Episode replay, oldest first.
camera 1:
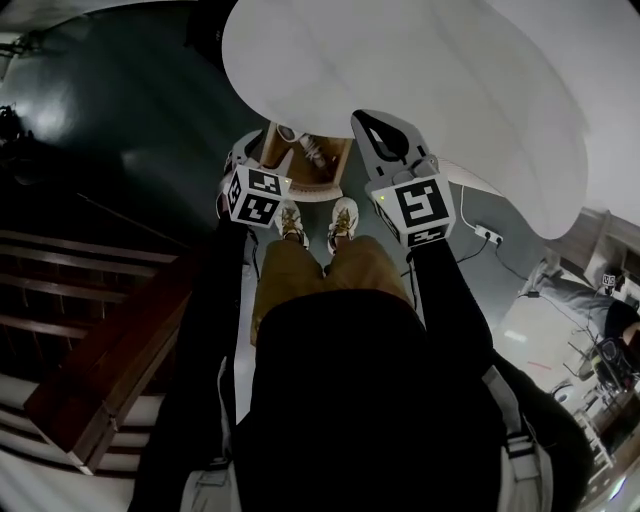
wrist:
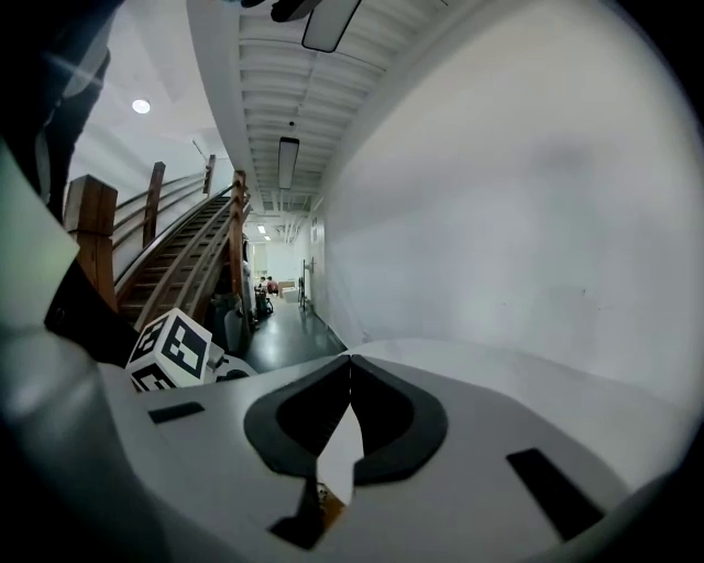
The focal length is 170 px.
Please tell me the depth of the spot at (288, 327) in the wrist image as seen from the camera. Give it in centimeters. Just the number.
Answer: 285
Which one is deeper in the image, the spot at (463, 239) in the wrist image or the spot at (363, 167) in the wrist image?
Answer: spot at (363, 167) in the wrist image
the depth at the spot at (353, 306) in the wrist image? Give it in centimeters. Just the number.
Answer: 164
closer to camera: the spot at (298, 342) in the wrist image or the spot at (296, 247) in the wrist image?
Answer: spot at (298, 342) in the wrist image
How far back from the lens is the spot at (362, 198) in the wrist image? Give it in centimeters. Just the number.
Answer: 132
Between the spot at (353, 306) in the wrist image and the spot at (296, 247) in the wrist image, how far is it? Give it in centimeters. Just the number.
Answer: 362
